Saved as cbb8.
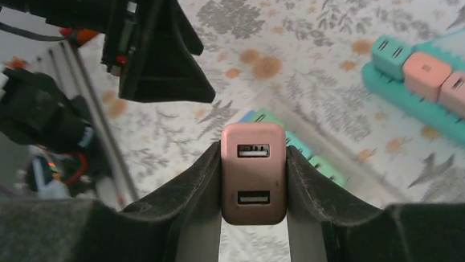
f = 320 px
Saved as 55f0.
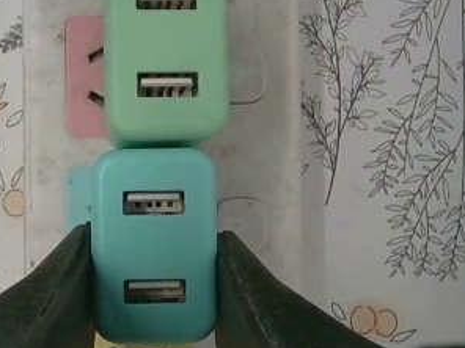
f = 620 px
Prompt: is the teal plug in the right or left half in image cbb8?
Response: Right

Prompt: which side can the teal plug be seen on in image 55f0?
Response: Left

